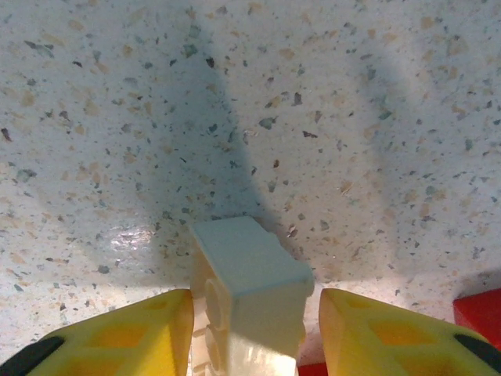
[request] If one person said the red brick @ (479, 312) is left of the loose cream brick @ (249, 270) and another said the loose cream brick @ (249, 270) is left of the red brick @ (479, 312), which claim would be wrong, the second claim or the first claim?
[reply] The first claim
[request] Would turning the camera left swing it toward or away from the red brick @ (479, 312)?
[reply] Away from
